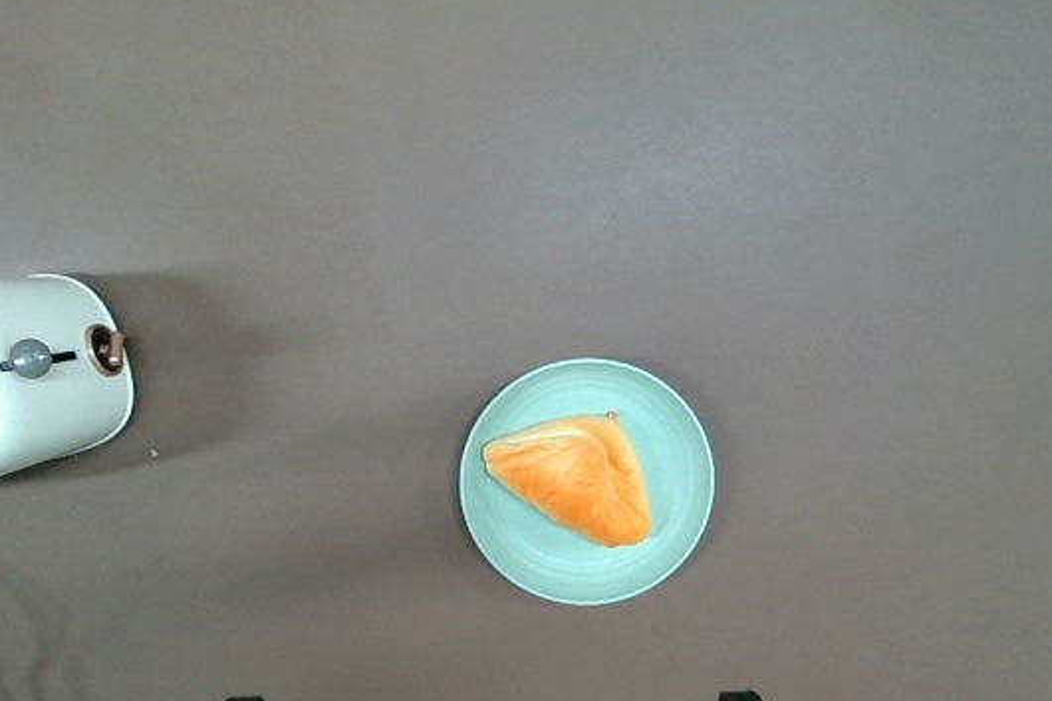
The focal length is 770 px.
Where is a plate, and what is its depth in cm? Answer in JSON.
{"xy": [681, 523], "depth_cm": 61.7}
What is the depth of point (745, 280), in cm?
59.4
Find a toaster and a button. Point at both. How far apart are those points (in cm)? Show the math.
Toaster: at (4, 394), depth: about 46.1 cm
Button: at (30, 360), depth: about 46.3 cm
Difference across the image: about 2.5 cm
Depth difference = 46.3 - 46.1 = 0.2 cm
Total distance = sqrt(difference across the image^2 + depth difference^2) = sqrt(2.5^2 + 0.2^2) = 2.5 cm
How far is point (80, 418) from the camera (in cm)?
53.6
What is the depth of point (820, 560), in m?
0.634
